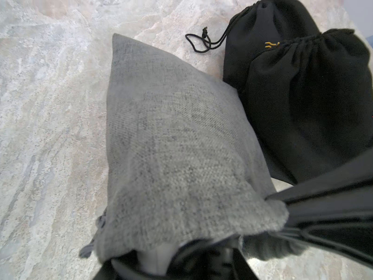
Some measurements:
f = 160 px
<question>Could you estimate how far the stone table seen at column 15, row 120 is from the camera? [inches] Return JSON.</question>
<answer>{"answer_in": 7.7}</answer>
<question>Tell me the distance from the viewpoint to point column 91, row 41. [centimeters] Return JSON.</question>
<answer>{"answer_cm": 25.9}</answer>
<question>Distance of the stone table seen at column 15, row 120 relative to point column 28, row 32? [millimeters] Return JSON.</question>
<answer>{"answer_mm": 143}</answer>
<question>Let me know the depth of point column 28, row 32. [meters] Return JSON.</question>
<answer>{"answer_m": 0.235}</answer>
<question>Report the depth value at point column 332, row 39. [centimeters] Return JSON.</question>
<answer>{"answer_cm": 18.6}</answer>
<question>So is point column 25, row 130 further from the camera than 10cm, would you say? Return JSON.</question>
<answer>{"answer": true}</answer>
